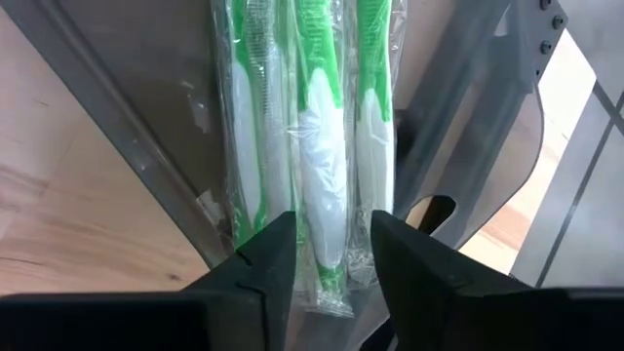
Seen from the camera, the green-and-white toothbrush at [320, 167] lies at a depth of 0.096 metres.
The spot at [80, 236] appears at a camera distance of 0.135 metres.
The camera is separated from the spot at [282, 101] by 0.097 metres.
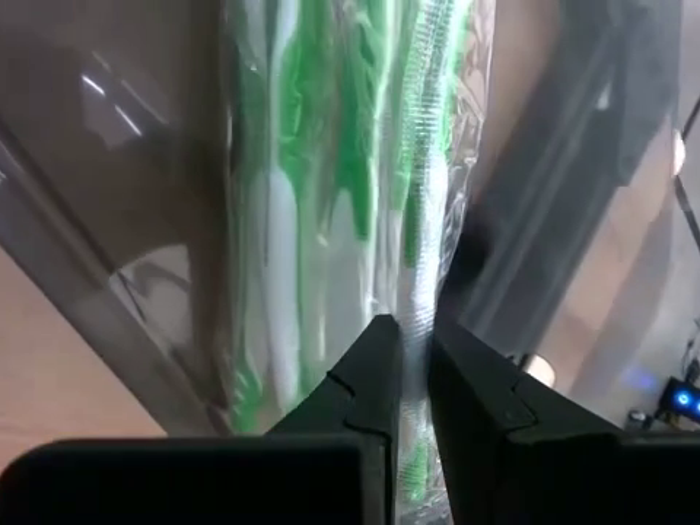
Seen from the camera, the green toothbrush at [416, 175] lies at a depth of 0.098 metres.
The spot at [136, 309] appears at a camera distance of 0.133 metres.
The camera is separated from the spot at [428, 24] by 0.090 metres.
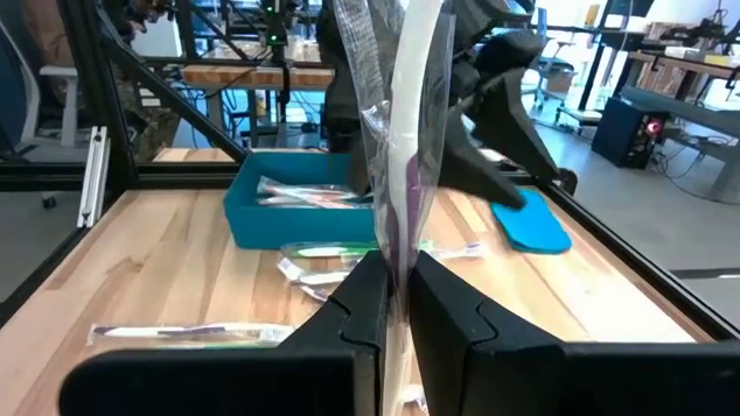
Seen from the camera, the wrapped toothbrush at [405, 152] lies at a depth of 0.100 metres.
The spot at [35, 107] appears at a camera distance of 1.530 metres.
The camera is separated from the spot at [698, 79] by 2.924 metres.
